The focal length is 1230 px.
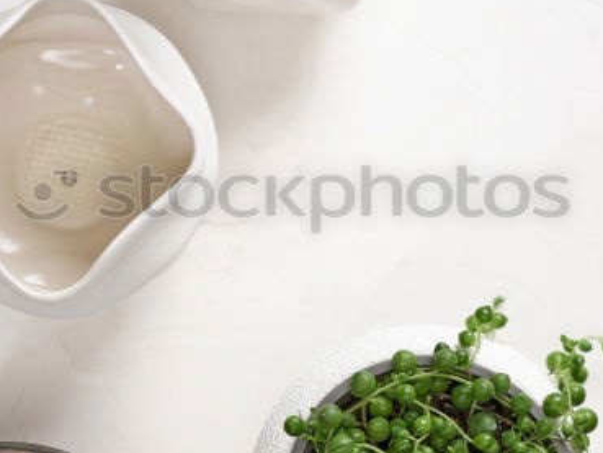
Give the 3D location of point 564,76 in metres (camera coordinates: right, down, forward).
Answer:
(0.24, -0.14, 1.11)

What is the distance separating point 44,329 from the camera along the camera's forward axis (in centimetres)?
109

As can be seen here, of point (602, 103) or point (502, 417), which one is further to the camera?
point (602, 103)

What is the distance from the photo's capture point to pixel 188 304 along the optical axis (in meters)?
1.10

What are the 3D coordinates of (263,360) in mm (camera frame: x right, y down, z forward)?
(-33, 119, 1099)

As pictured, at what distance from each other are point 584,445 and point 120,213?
0.45 metres

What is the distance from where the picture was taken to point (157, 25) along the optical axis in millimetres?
1106

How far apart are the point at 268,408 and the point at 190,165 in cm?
25

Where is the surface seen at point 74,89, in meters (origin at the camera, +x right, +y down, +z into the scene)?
(-0.20, -0.12, 1.08)

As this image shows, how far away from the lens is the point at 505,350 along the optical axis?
3.05 feet

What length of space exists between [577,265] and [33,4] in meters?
0.53

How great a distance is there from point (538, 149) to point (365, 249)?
18 cm

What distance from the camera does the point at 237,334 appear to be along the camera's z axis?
1.10 metres

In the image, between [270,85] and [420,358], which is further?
[270,85]

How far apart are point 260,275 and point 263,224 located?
5cm

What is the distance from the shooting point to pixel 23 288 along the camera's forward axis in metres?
0.93

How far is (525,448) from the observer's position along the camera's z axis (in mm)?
834

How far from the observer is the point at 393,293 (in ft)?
3.62

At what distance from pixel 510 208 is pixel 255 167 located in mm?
232

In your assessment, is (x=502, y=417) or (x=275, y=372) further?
(x=275, y=372)

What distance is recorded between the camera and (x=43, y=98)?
1073 millimetres
